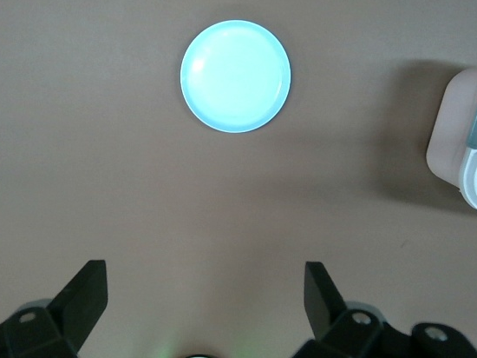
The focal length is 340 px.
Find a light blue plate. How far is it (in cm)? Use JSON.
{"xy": [236, 71], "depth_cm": 57.8}
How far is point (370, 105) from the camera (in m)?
0.59
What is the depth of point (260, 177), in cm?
61.8
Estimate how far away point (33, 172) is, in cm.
61.8
